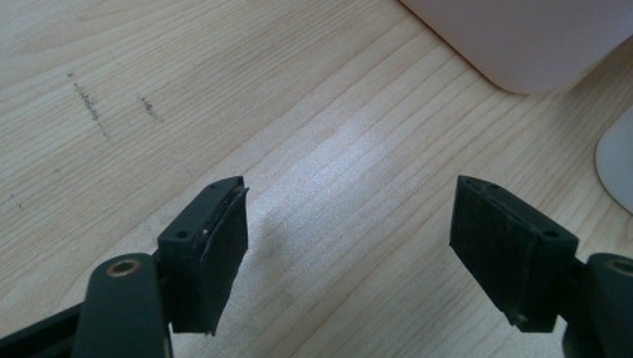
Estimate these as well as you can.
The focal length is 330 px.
| deeper of the spot at <123, 90> and the spot at <263, 290> | The spot at <123, 90> |
| the spot at <320, 182> depth estimate | 13.5 cm |
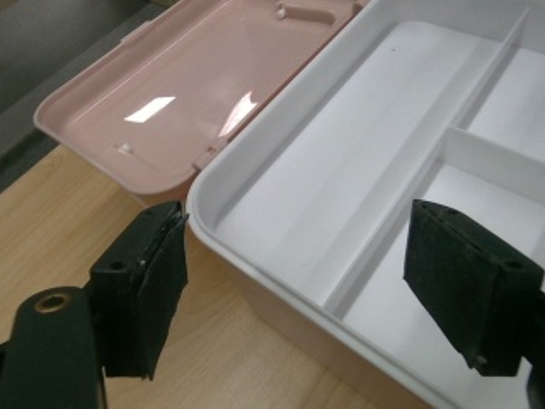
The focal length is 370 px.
| deeper of the spot at <300, 109> and the spot at <310, 280> | The spot at <300, 109> |
| the spot at <361, 96> depth estimate | 22.6 cm |
